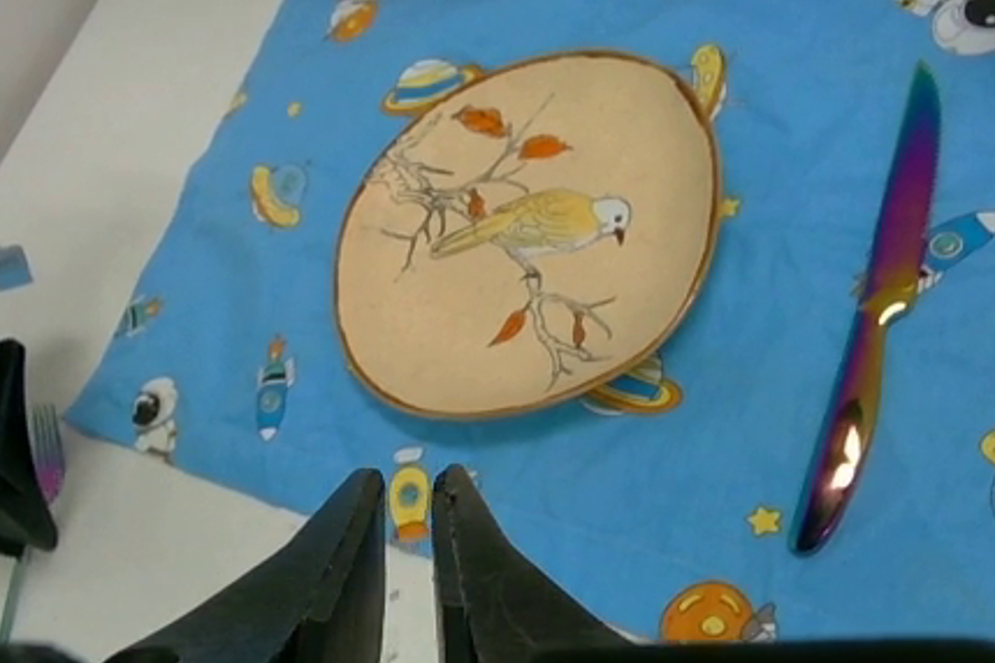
How far left or right of the fingertips is the plate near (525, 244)? Spell it out.
Right: five centimetres.
What's the z-distance of the plate from the camera? Spell it out.
Forty-four centimetres.
